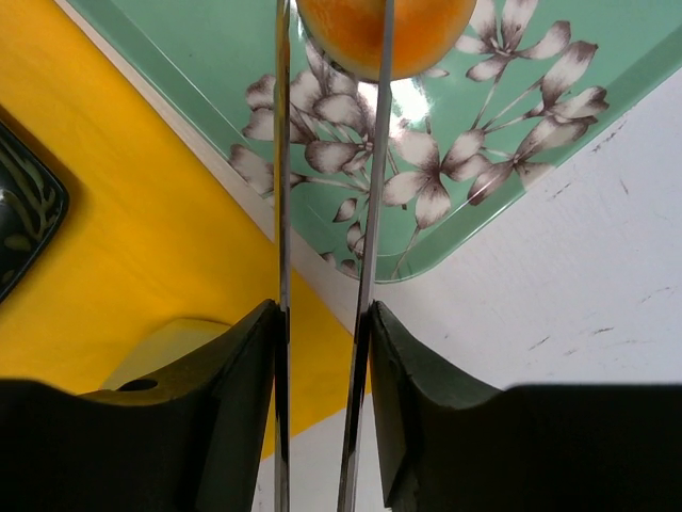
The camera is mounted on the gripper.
Q: how far is the surface at x=216, y=40 from the surface at x=81, y=214 in real life
Answer in cm.
A: approx. 12 centimetres
Q: Tell me if the surface at x=216, y=40 is nearer to the camera than 38 centimetres. True or false?
A: true
Q: how far apart the surface at x=293, y=339 and the surface at x=114, y=246
Answer in cm.
A: approx. 12 centimetres
Q: Find the depth of the surface at x=293, y=339. Answer in cm.
A: approx. 26 centimetres
Q: What's the depth of the surface at x=19, y=84 in this frame? Answer in cm.
A: approx. 20 centimetres
Q: Could you estimate how far the surface at x=288, y=101 is from the camera? Answer in cm.
A: approx. 21 centimetres
Q: What's the camera's distance to the surface at x=377, y=272? Answer in cm.
A: approx. 24 centimetres
